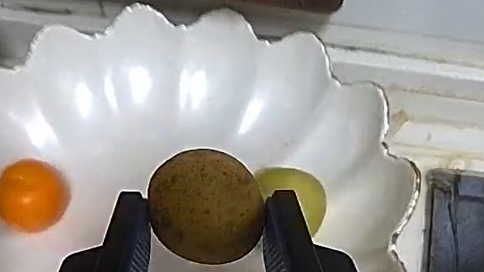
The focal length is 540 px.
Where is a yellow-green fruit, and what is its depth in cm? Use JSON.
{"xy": [205, 199], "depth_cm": 11.3}
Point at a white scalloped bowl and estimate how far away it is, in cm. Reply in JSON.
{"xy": [118, 101], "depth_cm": 36.6}
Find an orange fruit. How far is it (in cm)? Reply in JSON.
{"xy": [31, 195], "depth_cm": 29.3}
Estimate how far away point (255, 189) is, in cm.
11.8
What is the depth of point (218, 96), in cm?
36.4
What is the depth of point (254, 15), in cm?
36.9
